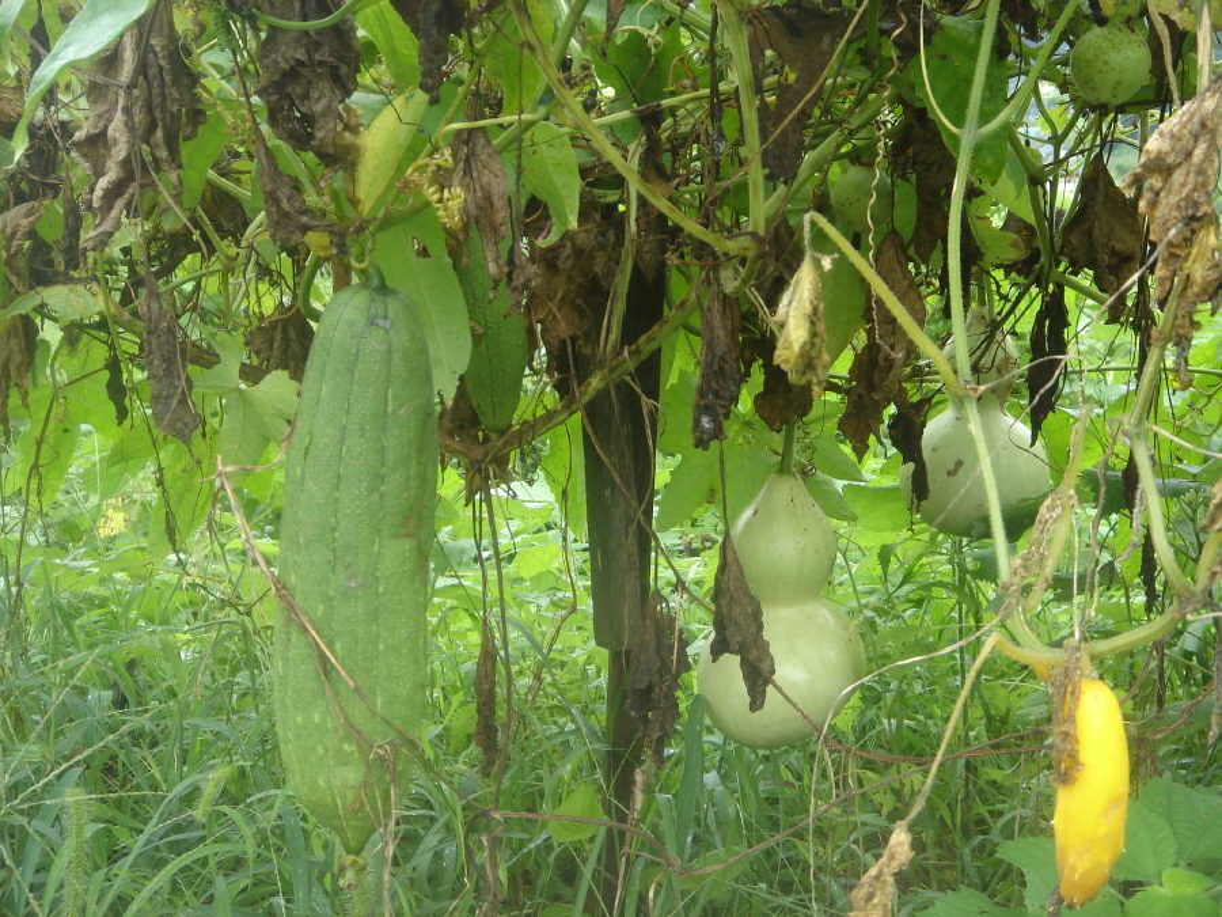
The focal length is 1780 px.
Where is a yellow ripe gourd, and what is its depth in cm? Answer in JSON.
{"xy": [1093, 796], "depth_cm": 101.3}
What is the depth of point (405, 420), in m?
1.38
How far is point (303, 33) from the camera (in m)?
1.25
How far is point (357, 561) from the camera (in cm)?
136.6
